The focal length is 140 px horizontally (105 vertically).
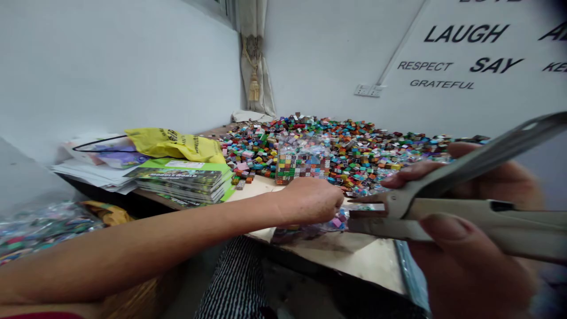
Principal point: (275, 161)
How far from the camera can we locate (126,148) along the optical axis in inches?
19.85

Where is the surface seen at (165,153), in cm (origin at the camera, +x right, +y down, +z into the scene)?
(-39.2, -3.7, 50.2)

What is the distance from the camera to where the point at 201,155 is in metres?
0.524

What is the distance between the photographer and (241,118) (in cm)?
122.3

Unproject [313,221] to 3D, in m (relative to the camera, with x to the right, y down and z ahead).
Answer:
(0.043, 0.089, 0.156)

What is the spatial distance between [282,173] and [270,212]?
374 mm

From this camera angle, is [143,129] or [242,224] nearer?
[242,224]

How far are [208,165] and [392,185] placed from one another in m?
0.498

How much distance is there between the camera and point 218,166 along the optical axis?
50.0 cm

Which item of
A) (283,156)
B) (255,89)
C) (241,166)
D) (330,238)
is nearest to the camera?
(330,238)

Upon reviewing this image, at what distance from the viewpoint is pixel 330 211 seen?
16.6cm

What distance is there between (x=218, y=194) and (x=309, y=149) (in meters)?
0.378

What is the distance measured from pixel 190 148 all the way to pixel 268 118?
37.61 inches

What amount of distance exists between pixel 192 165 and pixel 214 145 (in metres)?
0.162

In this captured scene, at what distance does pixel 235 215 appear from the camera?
13.9 centimetres

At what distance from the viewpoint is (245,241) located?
44.5cm

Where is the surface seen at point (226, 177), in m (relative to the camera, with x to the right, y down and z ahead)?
(-0.165, 0.070, 0.473)

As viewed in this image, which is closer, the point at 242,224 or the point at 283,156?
the point at 242,224

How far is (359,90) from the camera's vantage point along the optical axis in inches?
39.86

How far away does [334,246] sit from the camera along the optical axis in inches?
12.44

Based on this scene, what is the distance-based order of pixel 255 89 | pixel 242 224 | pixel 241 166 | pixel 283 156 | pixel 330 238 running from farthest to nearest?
pixel 255 89, pixel 241 166, pixel 283 156, pixel 330 238, pixel 242 224

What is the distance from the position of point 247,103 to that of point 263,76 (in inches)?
11.68
